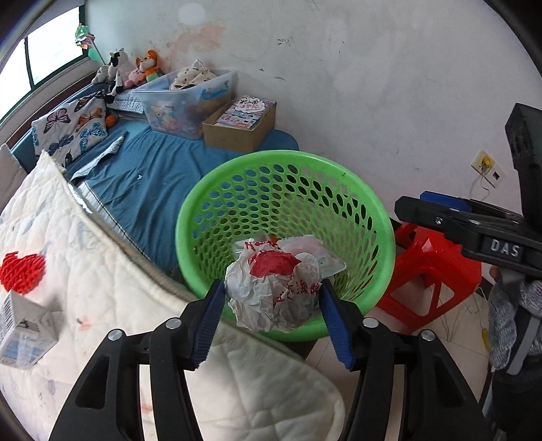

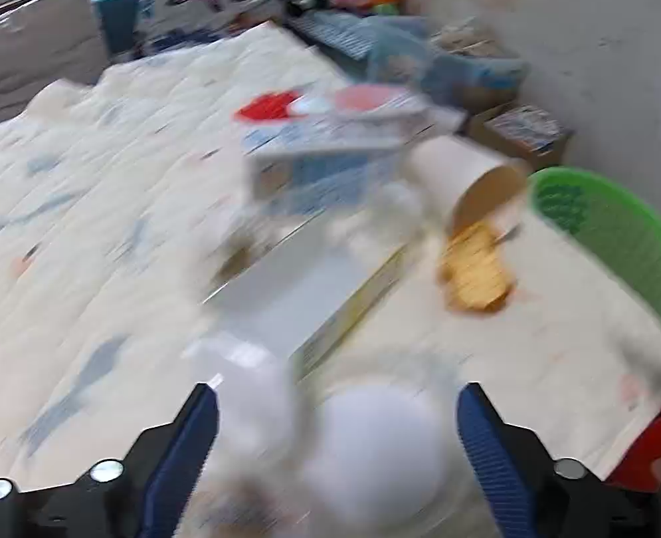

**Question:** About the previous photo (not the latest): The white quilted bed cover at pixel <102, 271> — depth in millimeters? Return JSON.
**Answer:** {"result_mm": 153}

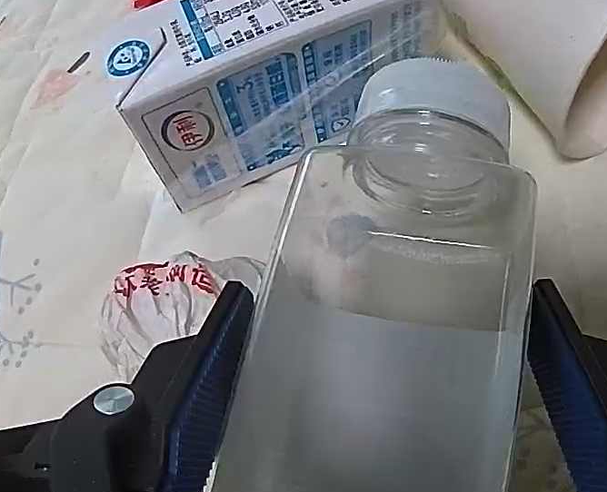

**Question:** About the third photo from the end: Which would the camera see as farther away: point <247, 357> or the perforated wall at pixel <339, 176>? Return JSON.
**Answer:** {"result": "perforated wall at pixel <339, 176>"}

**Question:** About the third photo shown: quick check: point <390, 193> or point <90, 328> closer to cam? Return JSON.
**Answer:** {"result": "point <390, 193>"}

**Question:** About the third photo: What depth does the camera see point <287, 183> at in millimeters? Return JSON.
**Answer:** {"result_mm": 206}

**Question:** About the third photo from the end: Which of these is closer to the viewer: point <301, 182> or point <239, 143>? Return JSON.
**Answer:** {"result": "point <301, 182>"}

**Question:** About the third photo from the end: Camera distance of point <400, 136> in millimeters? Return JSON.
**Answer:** {"result_mm": 609}

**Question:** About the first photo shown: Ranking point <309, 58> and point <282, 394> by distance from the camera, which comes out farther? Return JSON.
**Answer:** {"result": "point <309, 58>"}

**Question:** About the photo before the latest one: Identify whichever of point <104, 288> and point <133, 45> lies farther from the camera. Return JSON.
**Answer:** {"result": "point <133, 45>"}

